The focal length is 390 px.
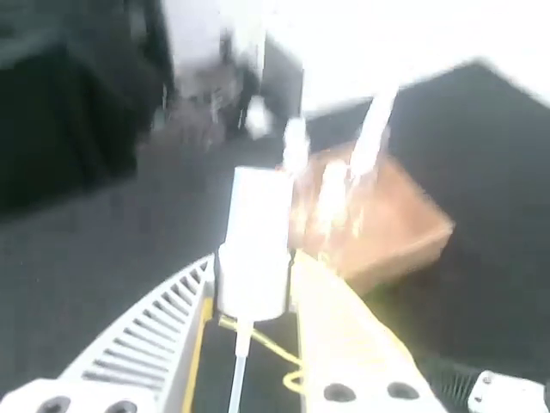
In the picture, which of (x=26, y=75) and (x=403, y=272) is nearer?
(x=403, y=272)

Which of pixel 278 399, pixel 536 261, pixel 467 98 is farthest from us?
pixel 467 98

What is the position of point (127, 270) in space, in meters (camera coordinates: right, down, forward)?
(-0.164, 0.084, 0.472)

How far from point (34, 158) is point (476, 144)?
0.776 meters

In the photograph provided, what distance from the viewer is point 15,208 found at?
78.2 cm

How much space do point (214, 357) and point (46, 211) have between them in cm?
32.6

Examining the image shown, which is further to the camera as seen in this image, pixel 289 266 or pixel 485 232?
pixel 485 232

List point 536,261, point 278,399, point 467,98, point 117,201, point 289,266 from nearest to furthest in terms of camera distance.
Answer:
point 289,266 → point 278,399 → point 536,261 → point 117,201 → point 467,98

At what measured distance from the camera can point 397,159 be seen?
58.3cm

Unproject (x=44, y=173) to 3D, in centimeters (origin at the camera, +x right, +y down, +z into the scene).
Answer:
(-43.8, -5.5, 78.3)

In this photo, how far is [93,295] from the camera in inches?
17.76

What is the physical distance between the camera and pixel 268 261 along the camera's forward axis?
122mm

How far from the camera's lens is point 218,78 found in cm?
205.6

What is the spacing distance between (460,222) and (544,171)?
6.78 inches

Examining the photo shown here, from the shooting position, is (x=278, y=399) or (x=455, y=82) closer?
(x=278, y=399)

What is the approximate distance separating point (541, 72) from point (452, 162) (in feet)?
1.048

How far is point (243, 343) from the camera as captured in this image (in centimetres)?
12.9

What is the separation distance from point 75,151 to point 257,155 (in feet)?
1.370

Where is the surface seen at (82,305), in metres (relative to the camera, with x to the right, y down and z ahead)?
(-0.205, 0.117, 0.444)

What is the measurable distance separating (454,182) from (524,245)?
0.119 meters

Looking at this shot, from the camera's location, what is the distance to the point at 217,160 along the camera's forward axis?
60.0 centimetres

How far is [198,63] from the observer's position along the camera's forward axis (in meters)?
2.068

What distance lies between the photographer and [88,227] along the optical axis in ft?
1.707
